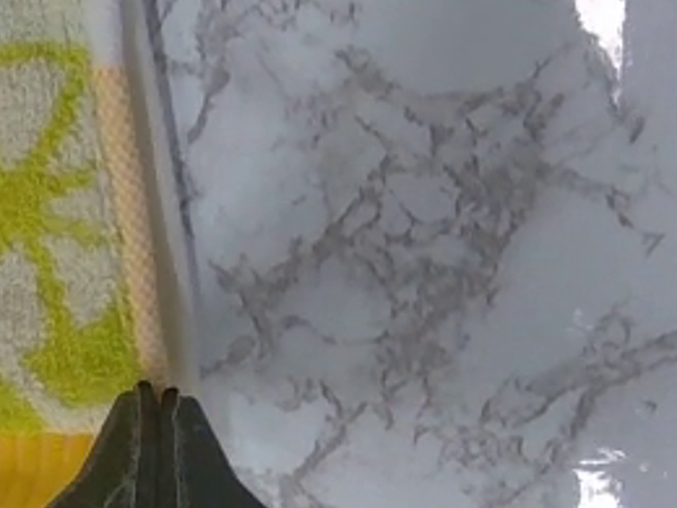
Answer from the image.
What's the camera depth reading for the spot at pixel <581, 337>? No need to be exact. 15 cm.
what depth is the spot at pixel <48, 160> at
No need to be exact. 14 cm.
please estimate depth for the spot at pixel <32, 209>
No need to be exact. 14 cm.
I want to know how far the spot at pixel <342, 363> is from the camera. No need to be exact. 15 cm.
